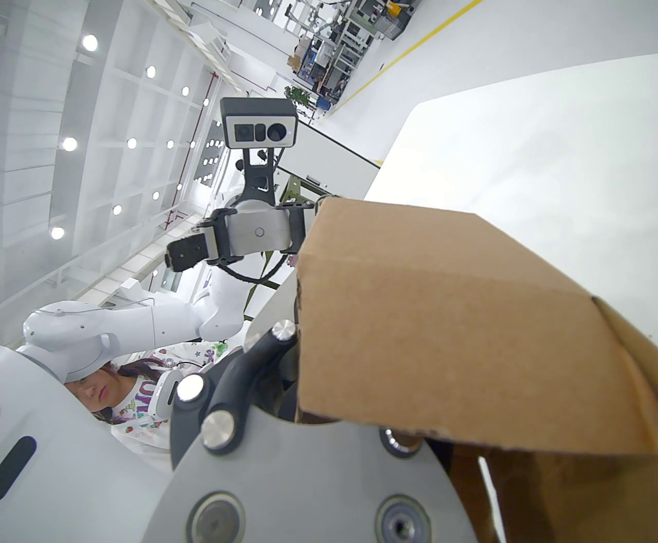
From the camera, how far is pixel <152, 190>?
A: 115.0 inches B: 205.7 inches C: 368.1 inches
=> B
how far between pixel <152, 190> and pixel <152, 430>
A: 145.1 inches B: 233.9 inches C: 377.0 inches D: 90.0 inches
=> B
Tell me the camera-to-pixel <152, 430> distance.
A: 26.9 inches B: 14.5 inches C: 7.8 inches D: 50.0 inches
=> A
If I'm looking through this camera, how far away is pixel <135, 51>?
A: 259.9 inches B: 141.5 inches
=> B
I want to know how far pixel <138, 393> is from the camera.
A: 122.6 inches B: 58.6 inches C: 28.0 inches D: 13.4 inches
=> C
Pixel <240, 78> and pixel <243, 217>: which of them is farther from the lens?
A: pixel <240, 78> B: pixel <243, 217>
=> A
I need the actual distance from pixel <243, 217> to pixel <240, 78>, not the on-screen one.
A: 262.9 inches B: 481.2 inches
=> A
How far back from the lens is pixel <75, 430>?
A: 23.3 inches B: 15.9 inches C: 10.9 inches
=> C
